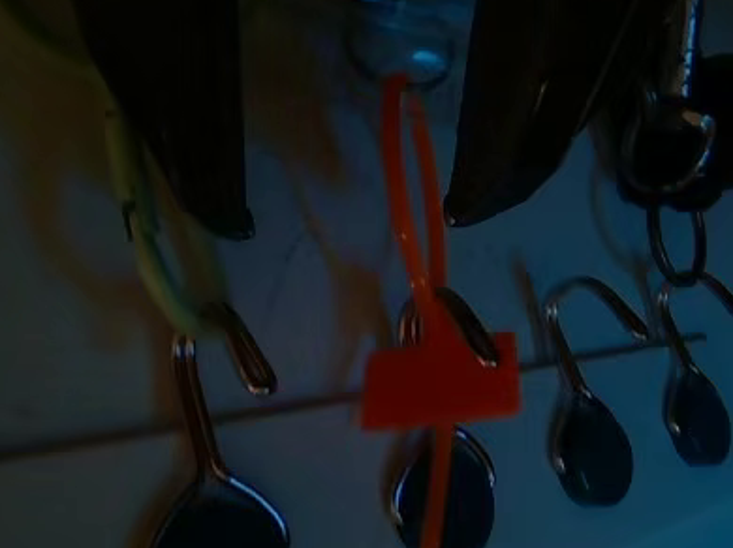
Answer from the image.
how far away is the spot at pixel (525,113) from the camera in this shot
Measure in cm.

8.7 centimeters

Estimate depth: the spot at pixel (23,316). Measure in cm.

9.4 centimeters

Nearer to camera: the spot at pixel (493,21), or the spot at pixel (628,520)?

The spot at pixel (493,21)

